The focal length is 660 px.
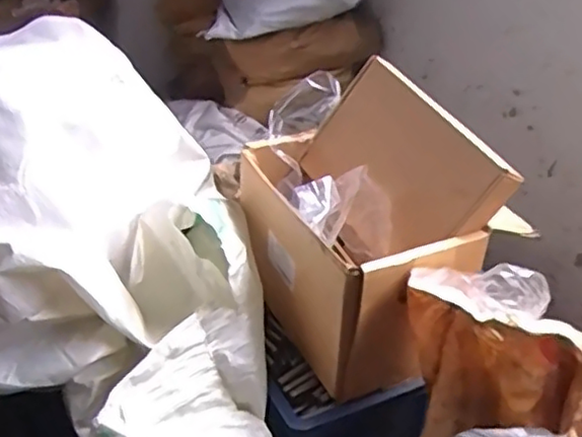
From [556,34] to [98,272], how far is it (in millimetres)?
889

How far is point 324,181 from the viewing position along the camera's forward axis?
796 mm

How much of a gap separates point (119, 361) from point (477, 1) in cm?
100.2

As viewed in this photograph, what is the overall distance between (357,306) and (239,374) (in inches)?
7.45

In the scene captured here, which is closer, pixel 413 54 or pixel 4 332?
pixel 4 332

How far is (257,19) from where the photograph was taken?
4.585 feet

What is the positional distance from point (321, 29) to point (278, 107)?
1.977 ft

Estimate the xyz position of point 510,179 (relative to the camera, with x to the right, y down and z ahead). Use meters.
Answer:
(0.243, -0.043, 0.732)

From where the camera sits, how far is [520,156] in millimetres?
1312

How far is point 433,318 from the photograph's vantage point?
0.70 meters

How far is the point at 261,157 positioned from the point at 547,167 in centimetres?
64.6

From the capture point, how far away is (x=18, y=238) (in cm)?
75.8

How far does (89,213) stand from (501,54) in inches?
33.66

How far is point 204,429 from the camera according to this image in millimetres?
762

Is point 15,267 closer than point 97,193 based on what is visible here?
Yes

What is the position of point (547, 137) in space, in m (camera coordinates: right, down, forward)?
(0.490, -0.155, 1.266)

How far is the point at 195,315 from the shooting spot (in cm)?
80.4

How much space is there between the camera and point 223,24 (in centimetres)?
143.8

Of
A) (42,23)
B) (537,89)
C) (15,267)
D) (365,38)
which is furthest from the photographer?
(365,38)

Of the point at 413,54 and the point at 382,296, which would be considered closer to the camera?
the point at 382,296

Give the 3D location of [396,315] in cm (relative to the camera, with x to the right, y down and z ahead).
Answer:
(12.3, 11.3, 76.9)

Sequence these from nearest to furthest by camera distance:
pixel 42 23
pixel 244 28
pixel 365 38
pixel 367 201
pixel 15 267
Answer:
pixel 15 267 < pixel 367 201 < pixel 42 23 < pixel 244 28 < pixel 365 38

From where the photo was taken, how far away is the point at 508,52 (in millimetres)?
1273
